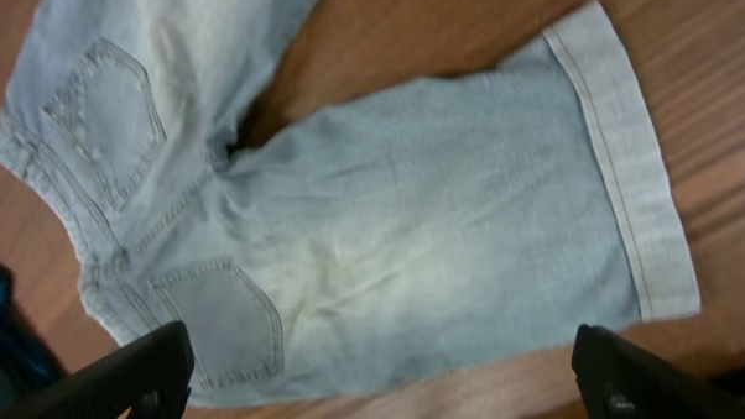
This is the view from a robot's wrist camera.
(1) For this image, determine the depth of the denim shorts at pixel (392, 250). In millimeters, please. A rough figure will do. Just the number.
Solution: 314
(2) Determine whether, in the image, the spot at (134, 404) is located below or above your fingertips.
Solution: below
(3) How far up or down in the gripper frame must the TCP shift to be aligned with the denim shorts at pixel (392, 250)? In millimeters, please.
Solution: down 98
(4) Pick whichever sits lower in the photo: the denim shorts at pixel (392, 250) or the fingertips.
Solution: the fingertips
